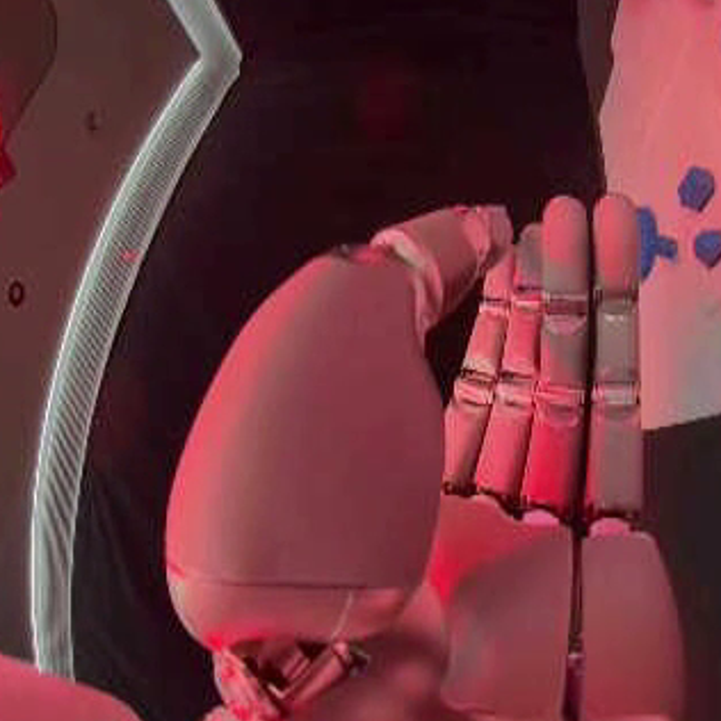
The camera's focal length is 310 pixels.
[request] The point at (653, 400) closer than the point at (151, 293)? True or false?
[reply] True.
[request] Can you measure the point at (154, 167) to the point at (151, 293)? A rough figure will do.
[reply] Around 0.6m.
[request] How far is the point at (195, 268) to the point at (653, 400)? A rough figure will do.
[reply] Around 1.4m.
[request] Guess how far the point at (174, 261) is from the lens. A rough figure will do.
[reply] Around 1.3m.
